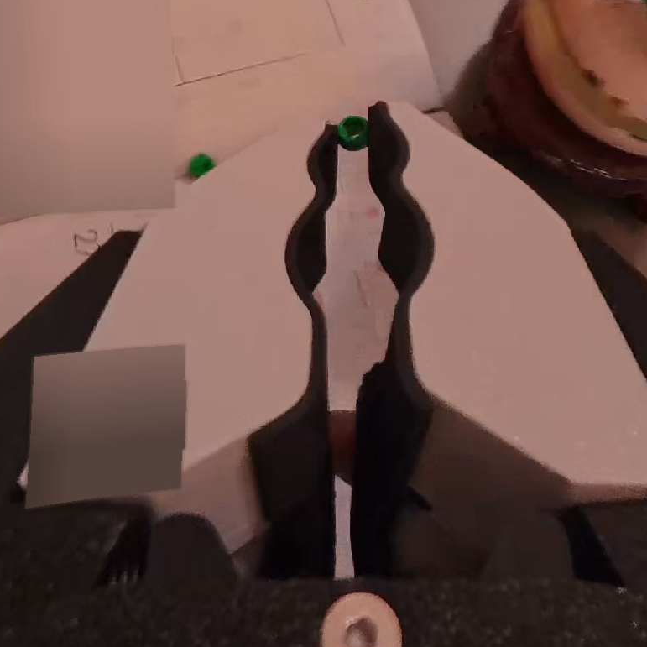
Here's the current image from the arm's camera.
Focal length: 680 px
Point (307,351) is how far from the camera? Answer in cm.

7.9 cm

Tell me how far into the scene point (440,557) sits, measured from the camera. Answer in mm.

192 mm

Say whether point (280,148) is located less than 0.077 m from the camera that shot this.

no

